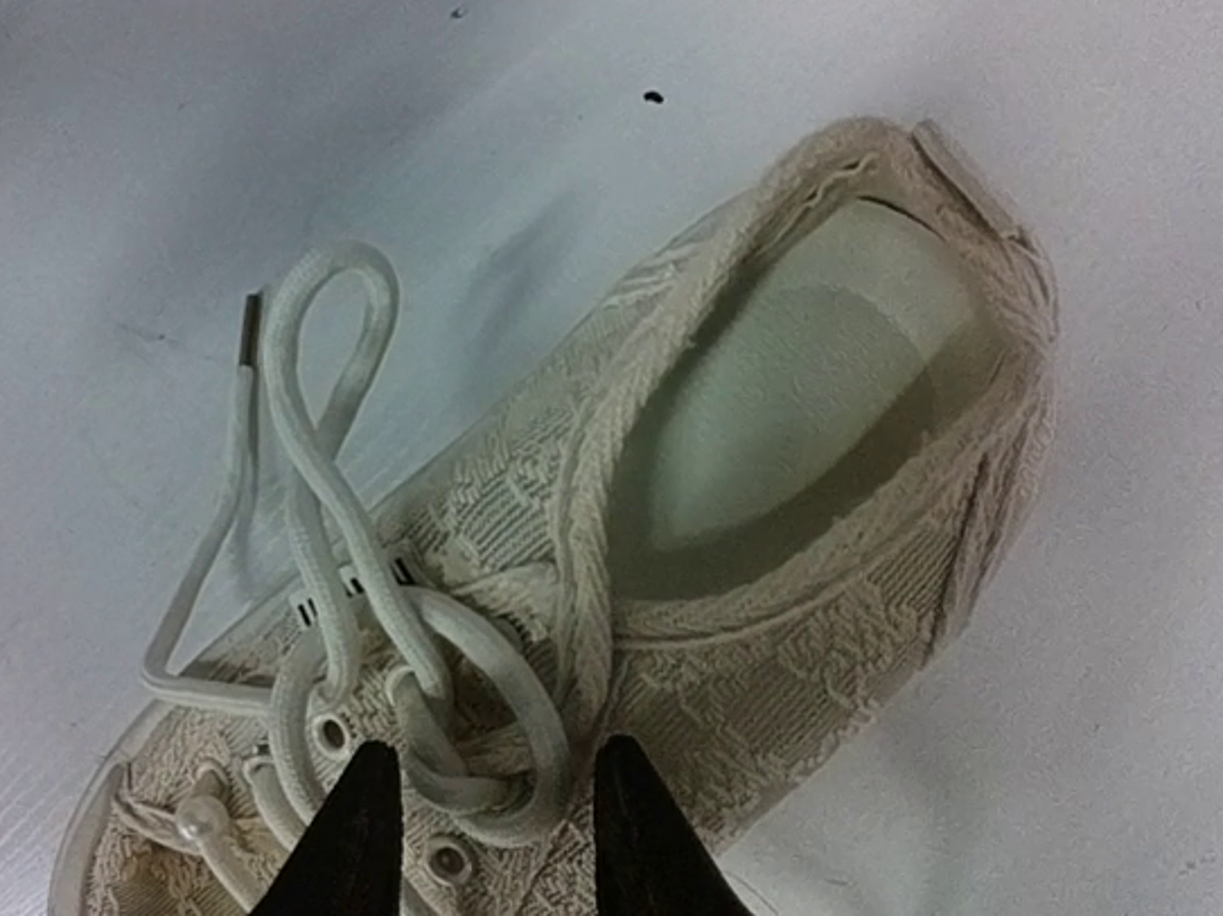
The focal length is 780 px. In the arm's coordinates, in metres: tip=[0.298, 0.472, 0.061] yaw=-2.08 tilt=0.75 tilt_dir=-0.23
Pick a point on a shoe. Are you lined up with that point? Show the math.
Shoe: pixel (680, 612)
Going straight down, the gripper lands at: (518, 763)
Offset right in the image: about 0.021 m
Offset up in the image: about 0.021 m
Image right, in the arm's axes = (cos(yaw), sin(yaw)) = (cos(-2.08), sin(-2.08)) = (-0.487, -0.873)
Image up, in the arm's axes = (-sin(yaw), cos(yaw)) = (0.873, -0.487)
Move = offset right * image right + offset up * image up = 0.021 * (-0.487, -0.873) + 0.021 * (0.873, -0.487) = (0.008, -0.029) m
Target = tip + move = (0.298, 0.472) + (0.008, -0.029) = (0.306, 0.443) m
Length of the move = sqrt(0.008^2 + (-0.029)^2) = 0.030 m
Lined up (within 0.02 m)? 0.030 >= 0.02, so no
